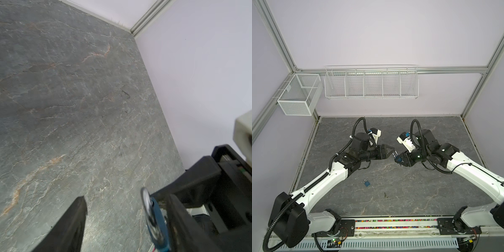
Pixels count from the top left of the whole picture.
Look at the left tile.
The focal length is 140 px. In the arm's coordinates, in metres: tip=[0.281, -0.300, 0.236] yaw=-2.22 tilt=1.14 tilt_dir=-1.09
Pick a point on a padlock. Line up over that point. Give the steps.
Padlock: at (158, 227)
Going straight down, the gripper lands at: (30, 207)
Error right in the picture ≈ 0.044 m
Error up in the picture ≈ -0.014 m
Picture right, in the arm's axes = (cos(yaw), sin(yaw)) = (cos(-2.22), sin(-2.22)) = (-0.605, -0.797)
Picture up, in the arm's axes = (-sin(yaw), cos(yaw)) = (0.797, -0.605)
Move = error right × picture right + error up × picture up = 0.044 × (-0.605, -0.797) + (-0.014) × (0.797, -0.605) = (-0.038, -0.027) m
Target = tip + move = (0.281, -0.300) + (-0.038, -0.027) = (0.243, -0.327) m
Distance to move = √((-0.038)² + (-0.027)²) = 0.047 m
Lined up to begin with (within 0.02 m)? 0.047 ≥ 0.02, so no
